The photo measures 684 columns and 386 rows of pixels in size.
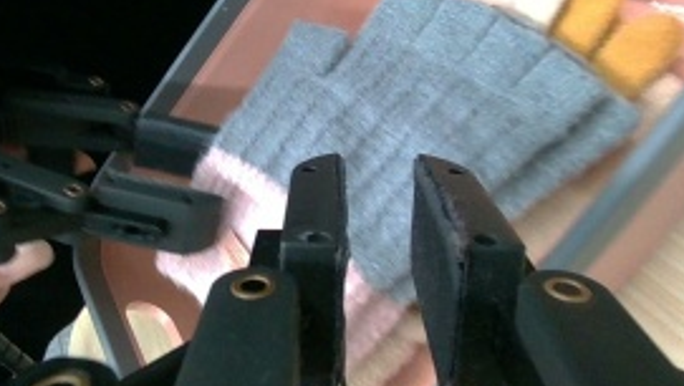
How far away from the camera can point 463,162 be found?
177 millimetres

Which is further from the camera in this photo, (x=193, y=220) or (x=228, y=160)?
(x=228, y=160)

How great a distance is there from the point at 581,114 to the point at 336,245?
131 mm

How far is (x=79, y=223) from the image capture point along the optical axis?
0.580ft

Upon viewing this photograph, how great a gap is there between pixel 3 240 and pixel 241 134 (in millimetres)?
92

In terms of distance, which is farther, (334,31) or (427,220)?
(334,31)

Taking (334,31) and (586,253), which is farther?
(334,31)

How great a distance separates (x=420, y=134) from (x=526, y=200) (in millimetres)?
40

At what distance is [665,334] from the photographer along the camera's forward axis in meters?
0.188

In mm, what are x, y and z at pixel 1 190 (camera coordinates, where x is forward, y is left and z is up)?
(167, 107, 1)

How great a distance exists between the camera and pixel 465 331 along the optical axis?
76mm

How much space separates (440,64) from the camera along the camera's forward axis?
0.202 metres

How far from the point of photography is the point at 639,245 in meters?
0.177

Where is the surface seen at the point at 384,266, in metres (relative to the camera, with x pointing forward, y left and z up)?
(0.175, -0.013, -0.023)

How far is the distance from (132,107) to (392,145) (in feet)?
0.357

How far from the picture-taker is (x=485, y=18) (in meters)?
0.200

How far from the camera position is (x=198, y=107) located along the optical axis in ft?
0.873

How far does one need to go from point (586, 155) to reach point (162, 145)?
0.510 ft

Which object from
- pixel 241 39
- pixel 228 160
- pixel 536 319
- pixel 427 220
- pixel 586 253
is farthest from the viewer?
pixel 241 39

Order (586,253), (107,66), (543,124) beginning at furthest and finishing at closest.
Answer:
(107,66) → (543,124) → (586,253)

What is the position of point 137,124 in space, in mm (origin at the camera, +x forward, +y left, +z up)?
(216, 82, 27)

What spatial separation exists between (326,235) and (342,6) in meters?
0.227

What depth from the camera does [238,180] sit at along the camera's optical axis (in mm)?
207
